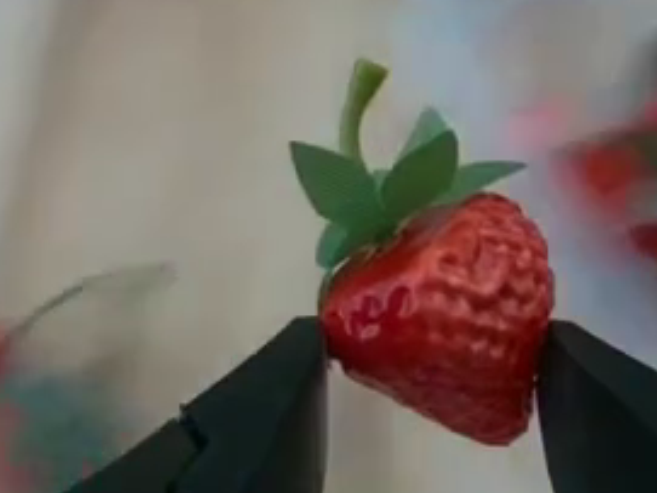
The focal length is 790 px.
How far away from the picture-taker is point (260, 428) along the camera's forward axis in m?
0.07

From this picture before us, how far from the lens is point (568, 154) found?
8.75 inches

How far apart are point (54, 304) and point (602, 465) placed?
17.1 cm

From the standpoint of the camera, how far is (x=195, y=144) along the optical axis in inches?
9.24

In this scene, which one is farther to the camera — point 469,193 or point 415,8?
point 415,8

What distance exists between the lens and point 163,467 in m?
0.07

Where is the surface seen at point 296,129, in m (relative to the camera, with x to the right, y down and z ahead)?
(-0.009, -0.035, 0.233)

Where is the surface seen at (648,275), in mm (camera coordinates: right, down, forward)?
(85, 8, 204)

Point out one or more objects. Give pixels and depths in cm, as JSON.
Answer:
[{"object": "strawberry", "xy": [437, 299], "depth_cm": 9.6}]

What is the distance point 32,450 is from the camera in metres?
0.19

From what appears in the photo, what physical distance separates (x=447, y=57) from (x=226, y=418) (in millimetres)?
186

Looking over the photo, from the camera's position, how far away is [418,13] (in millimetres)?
247

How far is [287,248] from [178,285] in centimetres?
3.1

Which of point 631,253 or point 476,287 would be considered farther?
point 631,253

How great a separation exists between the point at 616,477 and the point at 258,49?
19.6cm

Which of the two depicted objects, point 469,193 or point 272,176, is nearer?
point 469,193

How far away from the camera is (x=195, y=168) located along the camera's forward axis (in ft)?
0.76

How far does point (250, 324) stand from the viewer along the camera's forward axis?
21.0 centimetres
